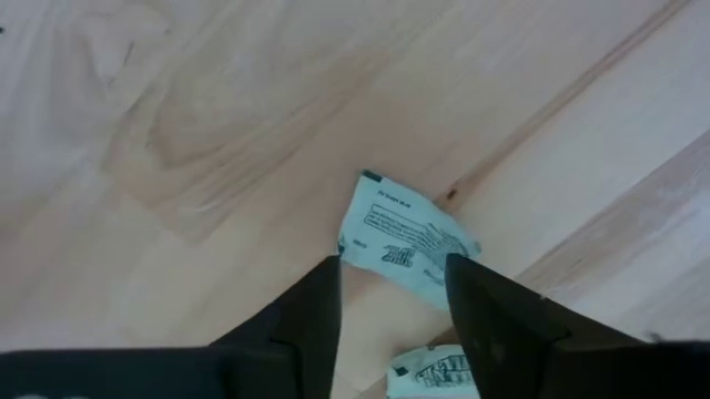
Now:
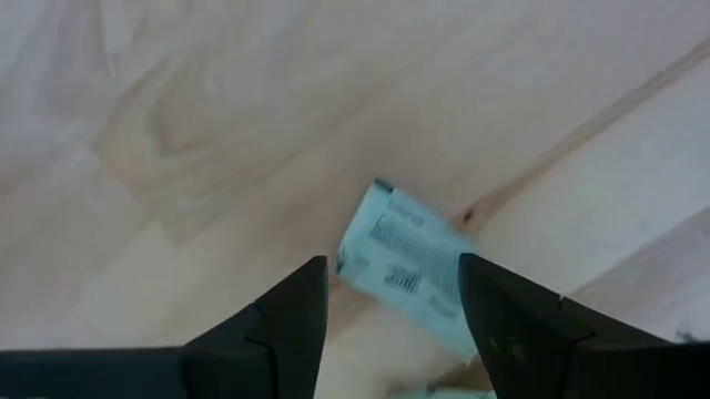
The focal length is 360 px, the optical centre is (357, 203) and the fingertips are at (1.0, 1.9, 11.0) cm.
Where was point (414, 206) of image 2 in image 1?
[402, 191]
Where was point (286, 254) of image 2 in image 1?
[291, 243]
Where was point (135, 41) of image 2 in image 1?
[127, 65]
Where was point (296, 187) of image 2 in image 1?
[293, 184]
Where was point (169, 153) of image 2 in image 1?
[171, 165]
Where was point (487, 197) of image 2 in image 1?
[467, 175]
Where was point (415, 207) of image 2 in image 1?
[403, 192]
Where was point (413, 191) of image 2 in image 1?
[399, 177]
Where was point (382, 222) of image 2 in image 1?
[374, 209]
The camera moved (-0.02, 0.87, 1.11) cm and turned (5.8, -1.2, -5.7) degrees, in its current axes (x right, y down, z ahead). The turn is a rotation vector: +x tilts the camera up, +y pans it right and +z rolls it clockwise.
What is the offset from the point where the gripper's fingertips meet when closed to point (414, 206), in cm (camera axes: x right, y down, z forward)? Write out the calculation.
Same point in image 1: (402, 191)
Lens distortion: small
With the camera's turn undone = (402, 191) rotated by (-5.8, 1.2, 5.7) degrees = (409, 232)
Shift in y = 232 - 206 = 26 px
Pixels from centre = 232 - 203 = 29 px
Depth = (focal length × move down - pixels from centre × move ahead) / shift = (360 × 0.87 - 29 × 1.11) / 26 = (313.2 - 32.19) / 26 = 281.01 / 26 = 10.8 cm
Right of the camera = (x - centre x) × depth / focal length = (414 - 357) × 10.8 / 360 = 1.7 cm
Down from the camera = (y - centre y) × depth / focal length = (206 - 203) × 10.8 / 360 = 0.1 cm
From the fingertips = (right, down, depth) - fingertips = (1.7, 0.1, 10.8) - (1.0, 1.9, 11.0) = (0.7, -1.8, -0.2) cm
Would the fingertips close on that exact spot? maybe
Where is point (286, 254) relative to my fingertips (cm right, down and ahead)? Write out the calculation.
Same point in image 1: (291, 243)
Lens distortion: small
With the camera's turn undone = (291, 243) rotated by (-5.8, 1.2, 5.7) degrees = (292, 274)
Shift in y = 274 - 254 = 20 px
Pixels from centre = 274 - 203 = 71 px
Depth = (focal length × move down - pixels from centre × move ahead) / shift = (360 × 0.87 - 71 × 1.11) / 20 = (313.2 - 78.81) / 20 = 234.39 / 20 = 11.7 cm
Right of the camera = (x - centre x) × depth / focal length = (286 - 357) × 11.7 / 360 = -2.3 cm
Down from the camera = (y - centre y) × depth / focal length = (254 - 203) × 11.7 / 360 = 1.7 cm
From the fingertips = (right, down, depth) - fingertips = (-2.3, 1.7, 11.7) - (1.0, 1.9, 11.0) = (-3.3, -0.2, 0.7) cm
Would the fingertips close on that exact spot? maybe
